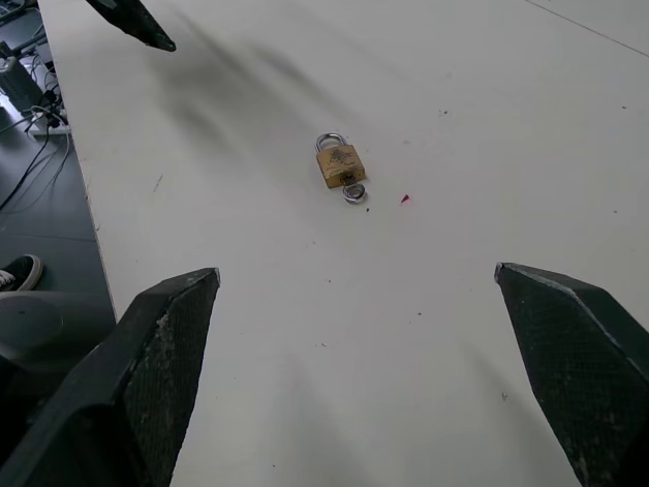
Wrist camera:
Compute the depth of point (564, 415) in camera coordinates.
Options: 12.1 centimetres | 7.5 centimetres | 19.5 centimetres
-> 7.5 centimetres
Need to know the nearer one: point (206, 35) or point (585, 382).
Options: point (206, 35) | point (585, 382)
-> point (585, 382)
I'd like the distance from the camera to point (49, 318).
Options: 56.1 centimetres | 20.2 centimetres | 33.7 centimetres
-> 33.7 centimetres
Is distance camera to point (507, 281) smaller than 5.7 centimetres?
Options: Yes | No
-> No
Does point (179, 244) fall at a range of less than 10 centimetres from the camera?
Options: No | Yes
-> No
